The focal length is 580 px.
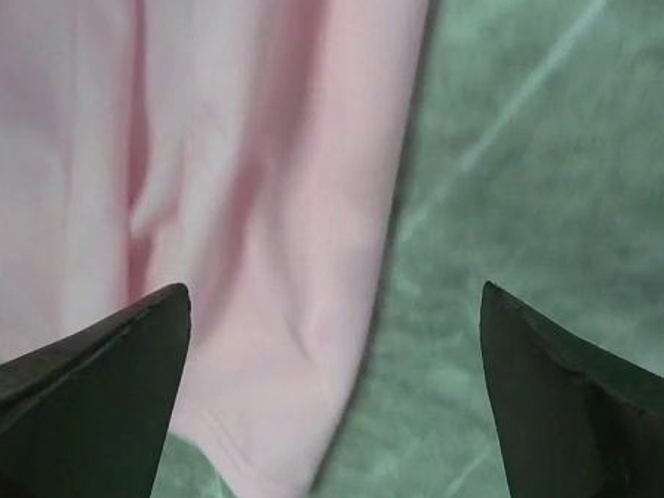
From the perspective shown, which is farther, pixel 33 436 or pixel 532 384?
pixel 532 384

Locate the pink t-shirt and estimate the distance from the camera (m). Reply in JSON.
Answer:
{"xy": [163, 97], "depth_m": 0.227}

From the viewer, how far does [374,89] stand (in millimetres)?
192

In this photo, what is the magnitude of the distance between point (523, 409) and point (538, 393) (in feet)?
0.035

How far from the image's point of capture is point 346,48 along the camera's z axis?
0.628 ft

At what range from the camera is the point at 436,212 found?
0.653 feet

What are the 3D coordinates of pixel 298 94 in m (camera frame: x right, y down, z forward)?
(-0.012, -0.054, 0.203)

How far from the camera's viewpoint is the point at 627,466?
0.067 m

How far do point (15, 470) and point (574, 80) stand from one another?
164 millimetres

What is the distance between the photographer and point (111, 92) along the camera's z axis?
0.776 feet

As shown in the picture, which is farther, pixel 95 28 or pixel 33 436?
pixel 95 28

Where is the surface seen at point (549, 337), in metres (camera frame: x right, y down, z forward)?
(0.039, 0.016, 0.104)

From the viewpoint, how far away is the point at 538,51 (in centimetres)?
16.8

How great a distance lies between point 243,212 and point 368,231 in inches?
1.88

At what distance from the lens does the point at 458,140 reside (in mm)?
187

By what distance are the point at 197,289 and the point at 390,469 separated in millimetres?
110

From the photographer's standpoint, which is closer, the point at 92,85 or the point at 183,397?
the point at 92,85

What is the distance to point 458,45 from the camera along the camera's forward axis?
17.7cm
